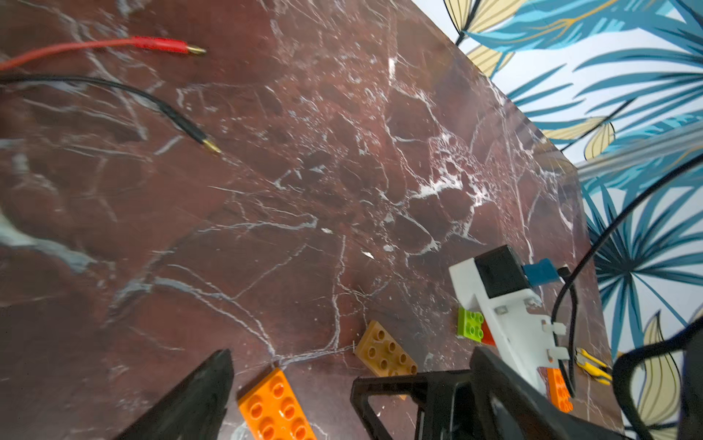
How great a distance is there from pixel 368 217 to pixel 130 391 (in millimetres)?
209

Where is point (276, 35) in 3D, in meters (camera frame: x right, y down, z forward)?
(-0.074, -0.173, 0.247)

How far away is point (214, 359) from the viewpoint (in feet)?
0.28

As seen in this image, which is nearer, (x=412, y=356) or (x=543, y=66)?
(x=412, y=356)

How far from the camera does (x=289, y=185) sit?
8.66 inches

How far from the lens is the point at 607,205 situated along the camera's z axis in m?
0.64

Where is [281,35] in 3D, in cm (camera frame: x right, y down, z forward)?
(-7.0, -17.6, 25.0)

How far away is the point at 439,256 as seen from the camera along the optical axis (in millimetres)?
304

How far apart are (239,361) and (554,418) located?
0.17 metres

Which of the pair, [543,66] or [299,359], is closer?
[299,359]

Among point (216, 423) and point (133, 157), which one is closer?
point (216, 423)

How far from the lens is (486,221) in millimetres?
378

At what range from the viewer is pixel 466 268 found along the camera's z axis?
0.597ft

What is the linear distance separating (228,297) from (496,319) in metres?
0.18

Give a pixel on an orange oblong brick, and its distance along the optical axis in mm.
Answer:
(275, 405), 168 mm

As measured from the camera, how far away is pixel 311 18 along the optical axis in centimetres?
27.7

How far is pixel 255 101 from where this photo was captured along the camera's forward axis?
22.0cm
